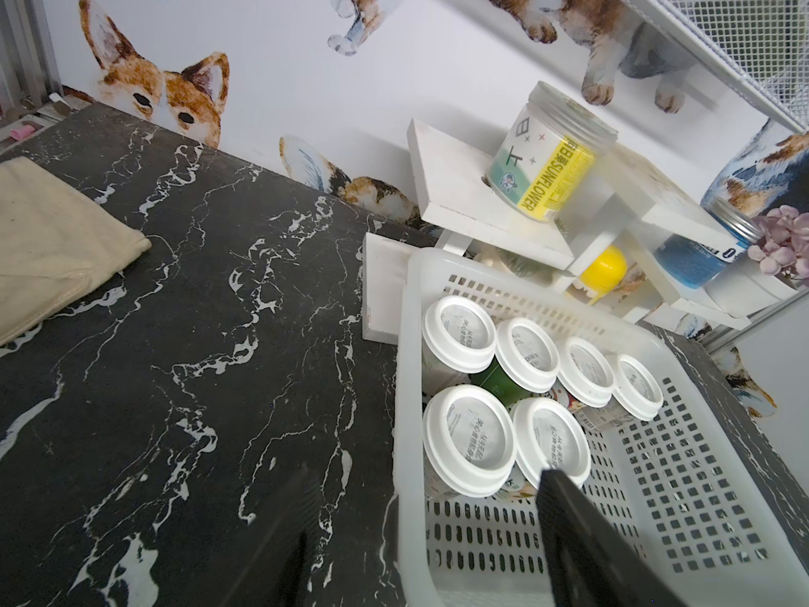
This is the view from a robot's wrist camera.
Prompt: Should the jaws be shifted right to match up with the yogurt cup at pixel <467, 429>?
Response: Yep

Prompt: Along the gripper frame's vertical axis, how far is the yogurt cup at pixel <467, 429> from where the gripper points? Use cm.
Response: It's 10.2 cm down in the gripper's frame.

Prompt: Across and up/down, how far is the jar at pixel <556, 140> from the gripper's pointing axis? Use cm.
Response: Shift 10.2 cm right and 6.6 cm up.

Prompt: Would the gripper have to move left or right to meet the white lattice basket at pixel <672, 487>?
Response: From what I can see, right.

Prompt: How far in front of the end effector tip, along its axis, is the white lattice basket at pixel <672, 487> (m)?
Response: 0.170 m or so.

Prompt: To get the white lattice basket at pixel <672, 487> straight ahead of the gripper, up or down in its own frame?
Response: Move the gripper down.

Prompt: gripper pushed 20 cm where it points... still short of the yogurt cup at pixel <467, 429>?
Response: Nope

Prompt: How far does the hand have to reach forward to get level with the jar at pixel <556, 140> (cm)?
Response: Approx. 24.2 cm.

